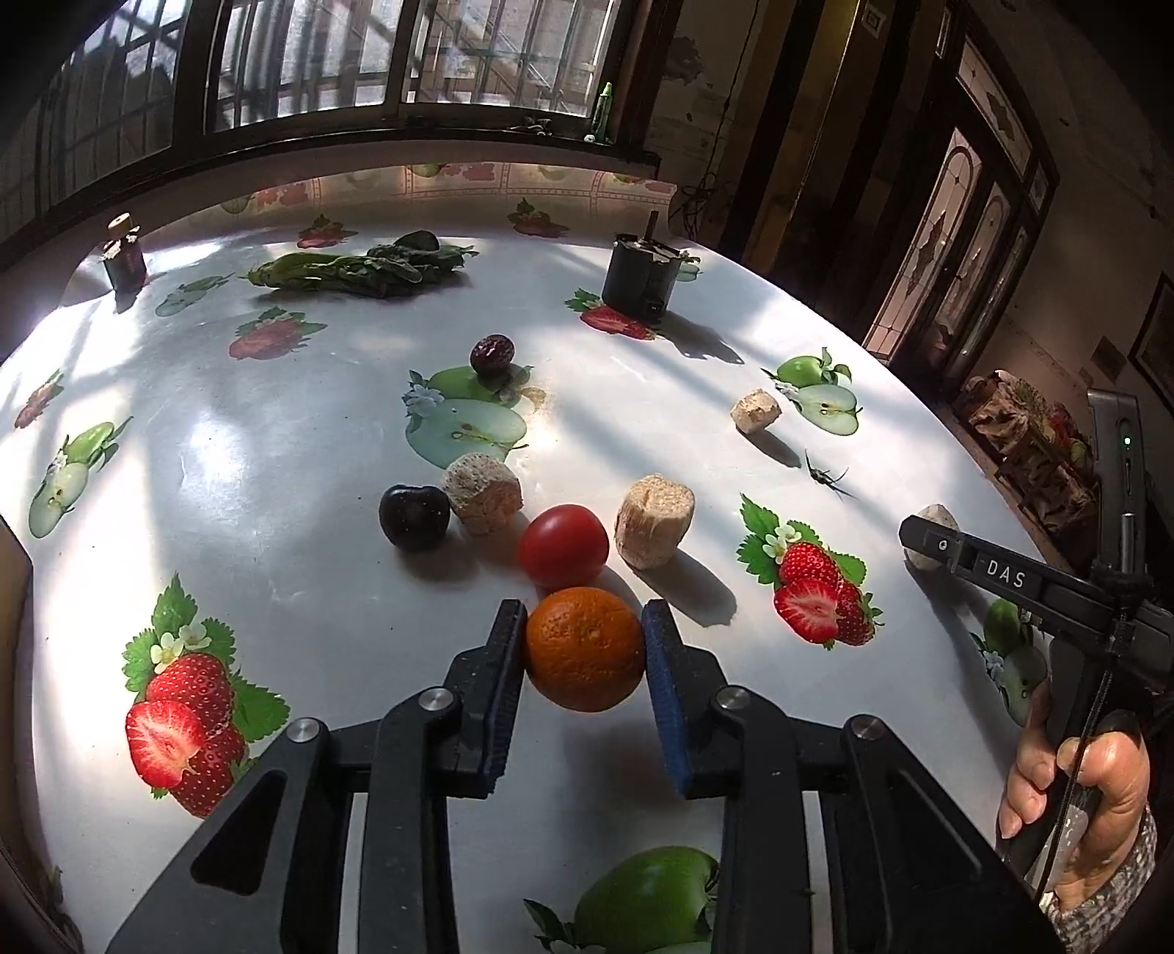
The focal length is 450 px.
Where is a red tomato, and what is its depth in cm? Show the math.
Position in the image: (563, 545)
Opposite edges: (516, 555), (608, 538)
Size in pixels = sqrt((608 - 516)^2 + (555 - 538)^2) = 94 px
Real size ≈ 3.3 cm
Depth = focal length * real size / size in pixels = 450 * 3.3 / 94 = 15.8 cm
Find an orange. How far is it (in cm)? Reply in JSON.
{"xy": [584, 650], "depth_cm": 10.4}
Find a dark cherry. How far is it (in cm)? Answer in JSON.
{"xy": [413, 516], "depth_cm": 15.5}
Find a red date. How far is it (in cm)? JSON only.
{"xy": [492, 354], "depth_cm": 24.3}
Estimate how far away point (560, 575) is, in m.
0.15
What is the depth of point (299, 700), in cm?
11.4
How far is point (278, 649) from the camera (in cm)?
12.3
